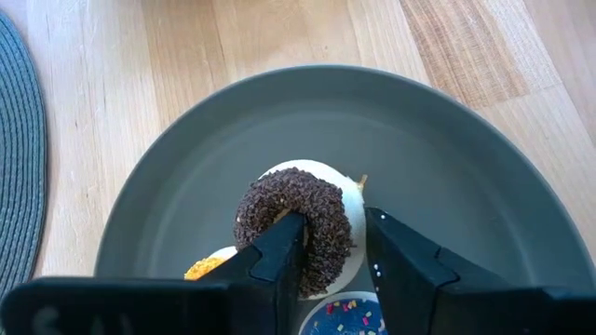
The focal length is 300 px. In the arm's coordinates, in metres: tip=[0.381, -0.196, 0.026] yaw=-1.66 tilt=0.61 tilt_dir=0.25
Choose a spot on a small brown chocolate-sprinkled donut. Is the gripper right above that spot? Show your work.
Small brown chocolate-sprinkled donut: pixel (328, 222)
Where the gripper would land: (328, 222)
Error right in the picture ≈ 0.000 m
Error up in the picture ≈ -0.001 m
Picture right, in the arm's axes = (cos(yaw), sin(yaw)) = (cos(-1.66), sin(-1.66)) = (-0.089, -0.996)
Picture up, in the arm's axes = (-sin(yaw), cos(yaw)) = (0.996, -0.089)
Move = error right × picture right + error up × picture up = 0.000 × (-0.089, -0.996) + (-0.001) × (0.996, -0.089) = (-0.001, 0.000) m
New position = tip + move = (0.381, -0.196) + (-0.001, 0.000) = (0.380, -0.196) m
Length of the move = √((-0.001)² + 0.000²) = 0.001 m
Lined up (within 0.02 m)? 0.001 < 0.02, so yes
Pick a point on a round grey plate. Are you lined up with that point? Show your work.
Round grey plate: pixel (447, 167)
Where the gripper would land: (328, 222)
Error right in the picture ≈ 0.050 m
Error up in the picture ≈ 0.025 m
Picture right, in the arm's axes = (cos(yaw), sin(yaw)) = (cos(-1.66), sin(-1.66)) = (-0.089, -0.996)
Picture up, in the arm's axes = (-sin(yaw), cos(yaw)) = (0.996, -0.089)
Move = error right × picture right + error up × picture up = 0.050 × (-0.089, -0.996) + 0.025 × (0.996, -0.089) = (0.020, -0.052) m
New position = tip + move = (0.381, -0.196) + (0.020, -0.052) = (0.401, -0.248) m
Length of the move = √(0.020² + (-0.052)²) = 0.056 m
Lined up (within 0.02 m)? 0.056 ≥ 0.02, so no
